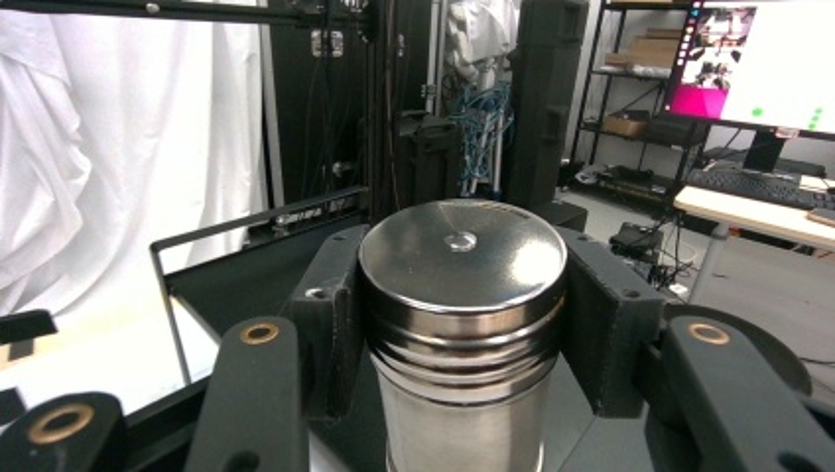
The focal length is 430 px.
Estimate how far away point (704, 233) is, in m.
2.46
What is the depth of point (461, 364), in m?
0.07
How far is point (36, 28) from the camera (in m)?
1.25
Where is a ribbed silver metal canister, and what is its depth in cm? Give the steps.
Pixel: (461, 258)
Opposite edges: (367, 336), (556, 336)
Apparent size = 556 - 367 = 189 px
Physical size ~ 3.6 cm
Depth = focal length * physical size / apparent size = 430 * 3.6 / 189 = 8.2 cm
